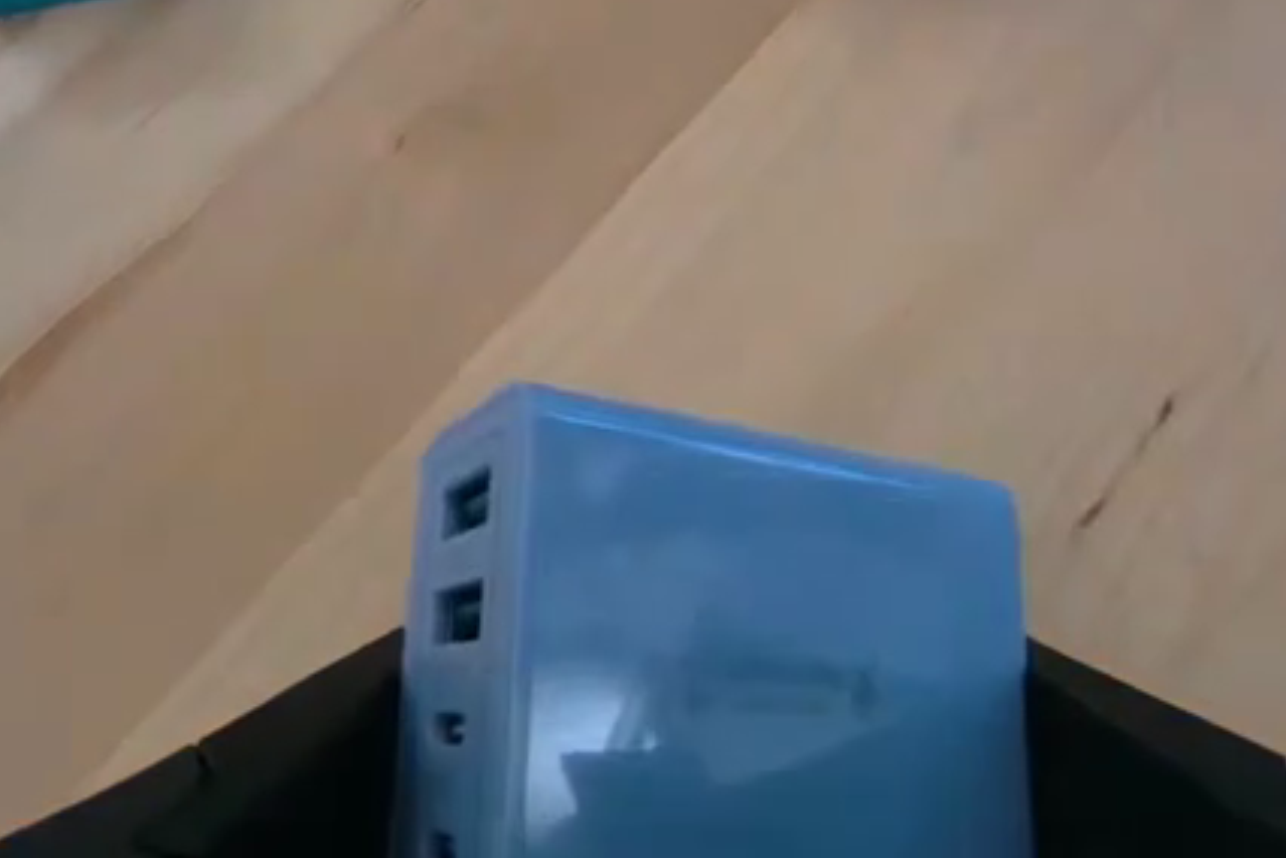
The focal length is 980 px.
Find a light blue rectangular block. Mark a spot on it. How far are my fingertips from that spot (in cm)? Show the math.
Where the fingertips would meet: at (703, 673), depth ≈ 11.0 cm
Light blue rectangular block: at (713, 660), depth ≈ 8.2 cm
Ahead = object depth − fingertip depth = 8.2 − 11.0 = -2.8 cm
Right of the fingertips ≈ -0.2 cm
Down from the fingertips ≈ -0.6 cm
Straight-line distance = √(ahead² + right² + down²) = √((-2.8)² + (-0.2)² + (-0.6)²) = 2.9 cm
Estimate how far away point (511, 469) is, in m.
0.080
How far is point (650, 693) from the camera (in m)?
0.079
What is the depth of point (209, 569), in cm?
12.7
